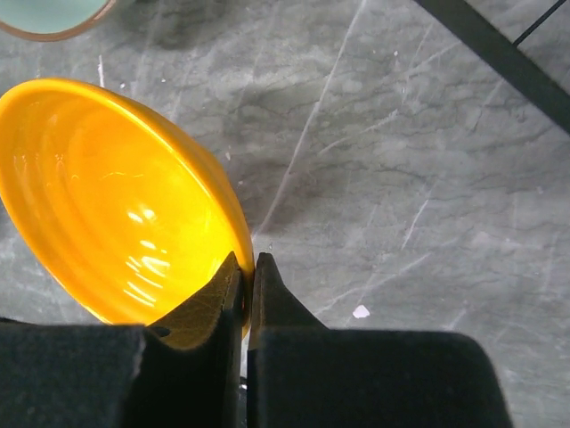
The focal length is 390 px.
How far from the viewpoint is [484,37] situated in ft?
0.596

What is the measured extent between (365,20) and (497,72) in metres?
0.067

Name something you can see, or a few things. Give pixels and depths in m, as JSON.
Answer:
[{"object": "orange-yellow bowl", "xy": [109, 201], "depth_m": 0.177}]

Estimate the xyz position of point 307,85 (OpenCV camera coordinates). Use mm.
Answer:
(12, -69, 207)

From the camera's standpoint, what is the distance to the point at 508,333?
224 millimetres

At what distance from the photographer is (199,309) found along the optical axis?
8.7 cm

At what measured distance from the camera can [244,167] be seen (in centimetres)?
23.0

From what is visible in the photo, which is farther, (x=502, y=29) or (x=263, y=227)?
(x=263, y=227)

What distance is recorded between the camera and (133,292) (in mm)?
189

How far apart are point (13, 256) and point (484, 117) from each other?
346mm

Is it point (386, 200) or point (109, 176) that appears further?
point (386, 200)

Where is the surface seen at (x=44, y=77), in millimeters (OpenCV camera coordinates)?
(-158, -90, 244)

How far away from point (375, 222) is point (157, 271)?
121 millimetres

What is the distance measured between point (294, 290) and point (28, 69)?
0.227 metres

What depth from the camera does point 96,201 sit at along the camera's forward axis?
0.177 m

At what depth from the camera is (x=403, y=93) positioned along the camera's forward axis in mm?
197

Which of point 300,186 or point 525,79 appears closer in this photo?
point 525,79

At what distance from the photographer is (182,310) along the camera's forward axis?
8.7cm
